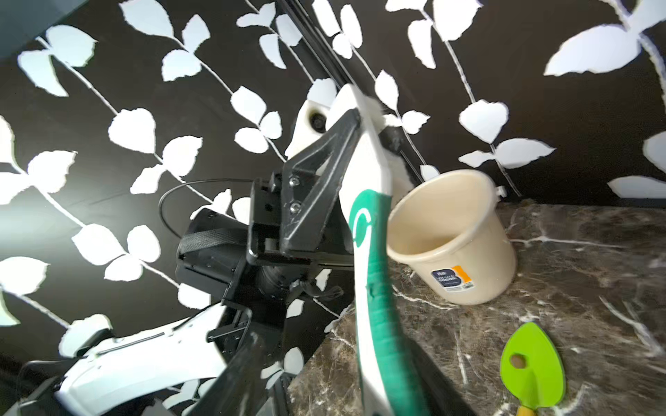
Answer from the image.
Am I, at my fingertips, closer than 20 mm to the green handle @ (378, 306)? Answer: Nope
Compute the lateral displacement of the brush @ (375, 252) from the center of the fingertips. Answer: Right 16 mm
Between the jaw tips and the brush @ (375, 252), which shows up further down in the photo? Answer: The jaw tips
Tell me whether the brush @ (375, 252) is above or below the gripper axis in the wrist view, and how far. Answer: Up 38 mm
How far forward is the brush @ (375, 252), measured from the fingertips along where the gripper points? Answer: 7 mm
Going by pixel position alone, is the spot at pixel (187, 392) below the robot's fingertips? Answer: Yep
